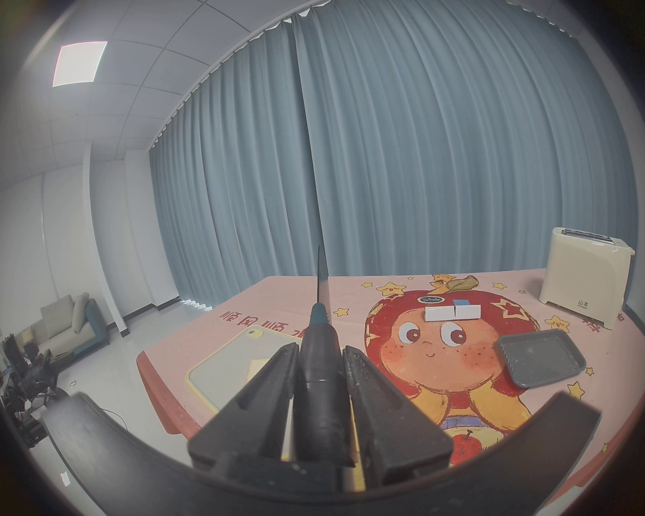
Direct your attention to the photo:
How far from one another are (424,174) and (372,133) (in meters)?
0.378

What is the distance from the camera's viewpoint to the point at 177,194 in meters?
1.773

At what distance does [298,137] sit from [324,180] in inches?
13.70

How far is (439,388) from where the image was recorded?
0.170 meters

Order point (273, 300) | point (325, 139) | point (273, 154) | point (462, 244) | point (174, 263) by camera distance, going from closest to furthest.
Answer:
1. point (273, 300)
2. point (462, 244)
3. point (325, 139)
4. point (273, 154)
5. point (174, 263)

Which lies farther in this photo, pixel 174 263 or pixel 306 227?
pixel 174 263

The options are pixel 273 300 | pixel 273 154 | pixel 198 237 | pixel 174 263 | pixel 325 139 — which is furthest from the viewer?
pixel 174 263

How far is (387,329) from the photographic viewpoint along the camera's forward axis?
0.314 meters

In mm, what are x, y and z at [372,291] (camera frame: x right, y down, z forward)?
(140, 94, 483)

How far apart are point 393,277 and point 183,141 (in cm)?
259.7

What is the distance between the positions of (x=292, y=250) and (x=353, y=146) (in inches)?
31.82

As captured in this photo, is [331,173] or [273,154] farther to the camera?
[273,154]

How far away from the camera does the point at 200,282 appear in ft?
6.696

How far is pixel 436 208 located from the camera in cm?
83.8

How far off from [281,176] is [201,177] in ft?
3.581

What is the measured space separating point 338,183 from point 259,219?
0.731m

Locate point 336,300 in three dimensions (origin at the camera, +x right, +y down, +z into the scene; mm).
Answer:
(36, 114, 468)

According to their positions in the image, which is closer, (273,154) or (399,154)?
(399,154)

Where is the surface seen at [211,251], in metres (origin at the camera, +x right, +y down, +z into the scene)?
(-1.230, -0.078, 1.734)

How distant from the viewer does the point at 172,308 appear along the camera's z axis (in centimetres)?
233.1

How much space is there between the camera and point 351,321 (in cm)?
36.3

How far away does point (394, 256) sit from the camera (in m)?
1.009

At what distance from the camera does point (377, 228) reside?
3.391ft
